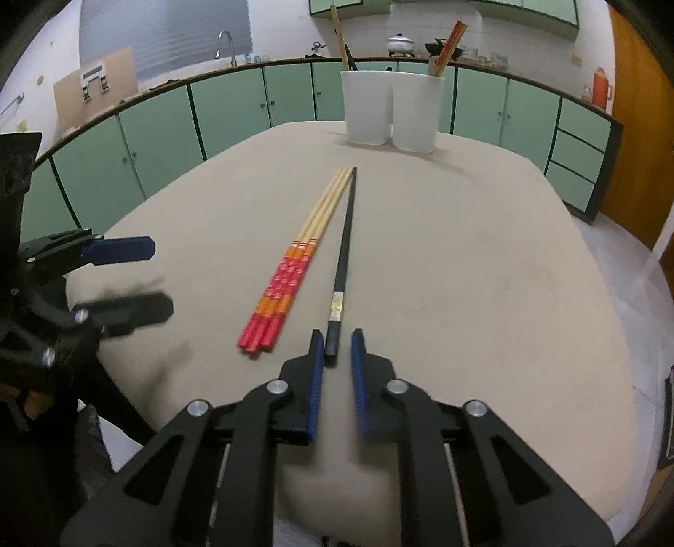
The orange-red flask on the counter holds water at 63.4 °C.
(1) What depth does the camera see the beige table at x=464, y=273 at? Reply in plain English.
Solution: The camera is 16.4 cm from the beige table at x=464, y=273.
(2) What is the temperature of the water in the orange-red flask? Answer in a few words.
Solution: 63.4 °C
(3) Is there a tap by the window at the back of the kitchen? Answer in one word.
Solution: Yes
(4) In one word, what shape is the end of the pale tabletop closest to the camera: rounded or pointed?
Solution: Rounded
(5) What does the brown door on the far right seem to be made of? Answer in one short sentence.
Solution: It seems to be made of wood.
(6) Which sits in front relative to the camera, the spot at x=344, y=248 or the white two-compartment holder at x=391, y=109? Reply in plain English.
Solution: the spot at x=344, y=248
